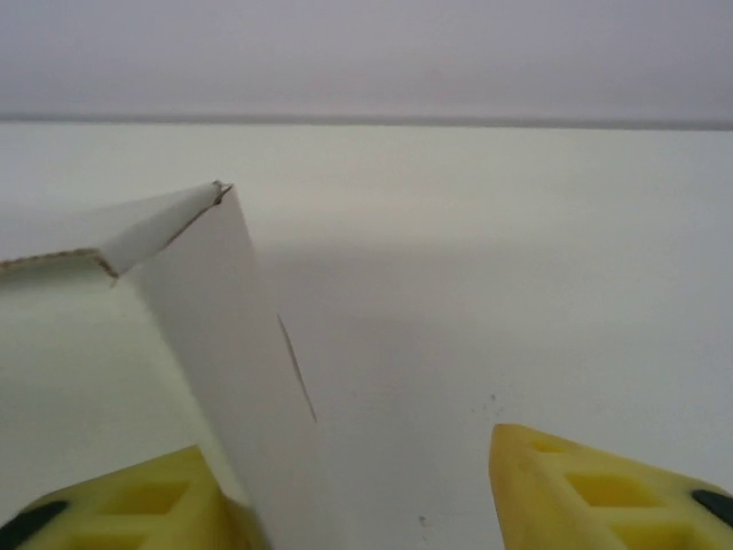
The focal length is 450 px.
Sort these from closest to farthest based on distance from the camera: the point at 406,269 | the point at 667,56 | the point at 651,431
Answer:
the point at 651,431 → the point at 406,269 → the point at 667,56

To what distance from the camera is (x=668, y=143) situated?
367 mm

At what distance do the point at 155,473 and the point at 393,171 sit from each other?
31.6 cm

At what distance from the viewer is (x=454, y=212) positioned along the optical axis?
32.8 cm

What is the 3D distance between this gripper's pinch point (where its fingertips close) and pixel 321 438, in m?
0.146

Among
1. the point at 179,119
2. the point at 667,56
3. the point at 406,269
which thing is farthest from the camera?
the point at 179,119

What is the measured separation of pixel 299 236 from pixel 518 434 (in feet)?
0.839

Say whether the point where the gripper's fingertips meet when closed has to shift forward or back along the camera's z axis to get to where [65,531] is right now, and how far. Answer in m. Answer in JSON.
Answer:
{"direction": "back", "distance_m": 0.035}

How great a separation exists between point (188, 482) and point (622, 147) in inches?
15.94

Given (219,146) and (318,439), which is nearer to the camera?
(318,439)

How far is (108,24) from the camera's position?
0.388m

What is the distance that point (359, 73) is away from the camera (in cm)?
39.7

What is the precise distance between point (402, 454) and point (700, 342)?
183 mm

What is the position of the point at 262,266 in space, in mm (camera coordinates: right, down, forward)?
(-72, -6, 305)

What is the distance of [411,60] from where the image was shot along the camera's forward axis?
38.2 cm

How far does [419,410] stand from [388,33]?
0.301 m

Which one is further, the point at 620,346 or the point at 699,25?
the point at 699,25

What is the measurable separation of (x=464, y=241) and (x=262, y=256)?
14.0 centimetres

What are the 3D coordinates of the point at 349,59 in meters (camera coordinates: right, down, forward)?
(-0.017, -0.188, 0.388)

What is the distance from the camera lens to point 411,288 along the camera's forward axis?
11.29 inches

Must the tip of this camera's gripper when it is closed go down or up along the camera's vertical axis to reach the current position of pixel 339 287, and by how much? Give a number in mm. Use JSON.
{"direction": "up", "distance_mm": 28}

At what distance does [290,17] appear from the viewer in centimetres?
36.8

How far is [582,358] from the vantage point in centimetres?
25.0

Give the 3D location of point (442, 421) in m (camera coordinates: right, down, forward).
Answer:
(0.038, 0.076, 0.232)

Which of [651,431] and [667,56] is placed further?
[667,56]

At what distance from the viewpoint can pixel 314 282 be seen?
294mm

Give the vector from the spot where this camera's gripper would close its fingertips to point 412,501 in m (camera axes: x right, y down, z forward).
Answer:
(0.020, 0.070, 0.115)
